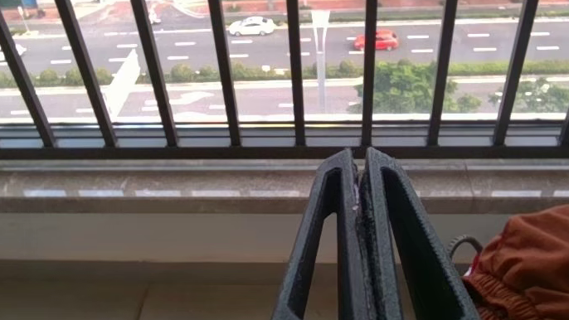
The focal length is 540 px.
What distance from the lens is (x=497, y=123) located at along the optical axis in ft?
3.215

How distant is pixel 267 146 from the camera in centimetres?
104.8

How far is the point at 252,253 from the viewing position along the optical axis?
1141mm

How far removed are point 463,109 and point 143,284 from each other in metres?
0.784

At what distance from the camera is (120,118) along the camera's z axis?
1106 millimetres

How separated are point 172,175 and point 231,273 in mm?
263

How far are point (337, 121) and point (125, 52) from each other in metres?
0.411

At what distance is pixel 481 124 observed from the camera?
3.391 ft

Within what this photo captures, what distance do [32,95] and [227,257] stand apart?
1.614ft

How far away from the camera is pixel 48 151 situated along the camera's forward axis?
1.102 meters

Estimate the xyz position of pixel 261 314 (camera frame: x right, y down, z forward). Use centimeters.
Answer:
(-4.6, 33.1, 114.2)

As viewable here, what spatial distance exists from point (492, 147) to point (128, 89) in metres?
0.693

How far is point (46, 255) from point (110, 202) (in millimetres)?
268

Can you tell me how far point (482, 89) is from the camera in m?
0.994

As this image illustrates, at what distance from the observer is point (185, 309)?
116.9cm

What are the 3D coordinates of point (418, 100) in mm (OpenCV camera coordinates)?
(256, -111, 1020)

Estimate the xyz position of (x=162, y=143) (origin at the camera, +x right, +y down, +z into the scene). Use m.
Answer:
(-0.234, -0.032, 1.075)

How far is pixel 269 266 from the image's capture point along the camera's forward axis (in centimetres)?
116.2
